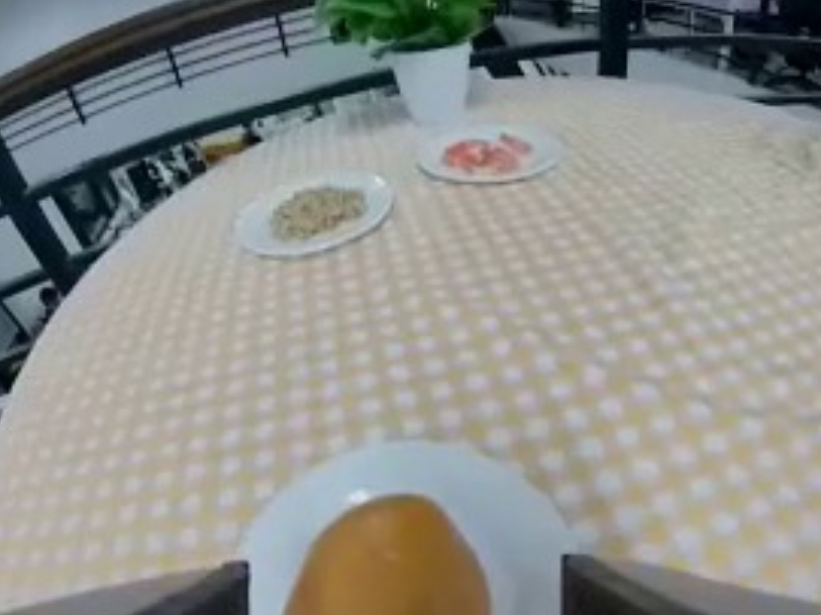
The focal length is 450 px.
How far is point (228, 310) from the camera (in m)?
0.344
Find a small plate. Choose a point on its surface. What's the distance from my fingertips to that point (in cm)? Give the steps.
Where the fingertips would meet: at (430, 549), depth ≈ 11.0 cm
Small plate: at (255, 225), depth ≈ 42.2 cm
Forward = object depth - fingertip depth = 42.2 - 11.0 = 31.2 cm
Right of the fingertips ≈ -14.6 cm
Down from the fingertips ≈ -16.4 cm
Total distance = sqrt(forward^2 + right^2 + down^2) = sqrt(31.2^2 + (-14.6)^2 + (-16.4)^2) = 38.2 cm
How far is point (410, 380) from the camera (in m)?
0.269
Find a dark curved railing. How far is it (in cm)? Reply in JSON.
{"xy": [734, 22], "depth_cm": 297.9}
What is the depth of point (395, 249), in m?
0.370
